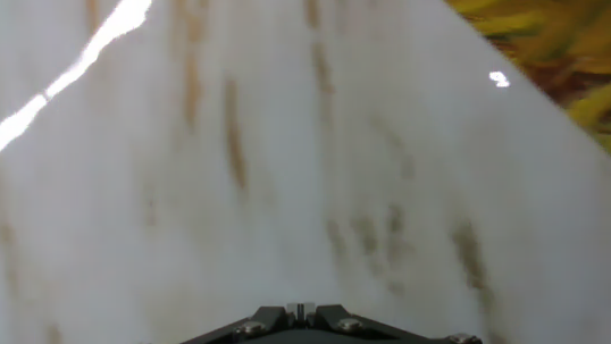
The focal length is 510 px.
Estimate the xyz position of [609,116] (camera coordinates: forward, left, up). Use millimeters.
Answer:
(292, -173, 32)

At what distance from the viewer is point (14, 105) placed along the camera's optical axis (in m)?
0.33

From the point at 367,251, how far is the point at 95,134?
183mm

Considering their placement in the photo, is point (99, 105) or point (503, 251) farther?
point (99, 105)

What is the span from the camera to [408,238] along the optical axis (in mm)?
303

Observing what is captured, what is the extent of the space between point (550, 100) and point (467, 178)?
65 mm

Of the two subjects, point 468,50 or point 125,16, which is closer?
point 468,50

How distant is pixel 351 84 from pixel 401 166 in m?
0.06

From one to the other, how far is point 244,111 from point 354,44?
0.08 meters

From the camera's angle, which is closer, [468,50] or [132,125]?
[468,50]

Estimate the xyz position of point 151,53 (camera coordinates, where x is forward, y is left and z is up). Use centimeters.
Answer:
(32.2, 9.6, 7.4)

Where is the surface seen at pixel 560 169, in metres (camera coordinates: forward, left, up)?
(0.294, -0.146, 0.001)

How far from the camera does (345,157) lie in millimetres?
308

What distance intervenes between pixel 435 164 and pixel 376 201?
41mm

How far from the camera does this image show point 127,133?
322mm

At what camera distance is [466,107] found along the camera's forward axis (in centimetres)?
30.1

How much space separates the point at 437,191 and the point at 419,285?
0.06 meters

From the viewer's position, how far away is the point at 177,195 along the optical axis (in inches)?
12.50

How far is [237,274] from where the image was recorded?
0.31m

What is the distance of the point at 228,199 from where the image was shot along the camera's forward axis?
1.031 ft

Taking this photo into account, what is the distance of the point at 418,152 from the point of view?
30.3 cm
